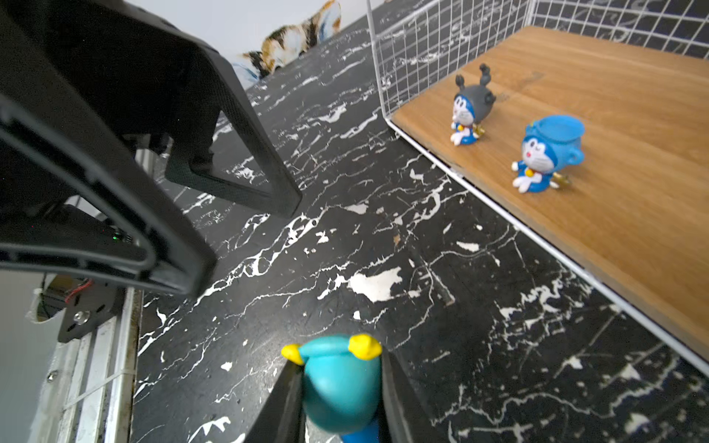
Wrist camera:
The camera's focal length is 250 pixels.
How far is it from the point at [291, 303] over to the point at [348, 282]? (Unit: centimetres) A rough figure will do. Just the number.
5
Range to the point at [51, 41]? (Unit: centimetres) A rough figure will do. Just the number.
6
With the point at [79, 419] as zero, what's the depth of the point at [345, 110]? (Unit: centimetres) A rough figure will do. Just the number.
12
Need depth of the point at [348, 282] from the camera. (Unit: centimetres) A rough figure will do. Just the number.
20
What distance separates the point at [135, 365] from the camera? (Unit: centimetres) A rough figure will do. Just the number.
23
How far away does the point at [291, 303] sit from the point where this was shot? (Unit: centimetres) A rough figure will do. Just the number.
21
How far does the point at [345, 110] sit from the point at [79, 419]? (Unit: centimetres) A rough figure will do. Just the number.
39
